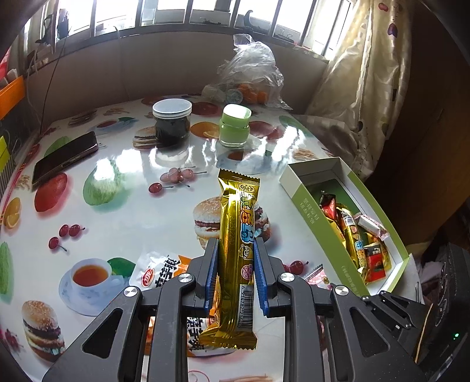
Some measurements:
If the two objects were actually the same size, which would look smaller in the image, the green jar at (234, 132) or the long gold snack bar at (232, 331)?
=> the green jar
If a photographer sorted just the green jar at (234, 132) and the long gold snack bar at (232, 331) into near and far layers, would the green jar at (234, 132) go in the foreground or the background?
=> the background
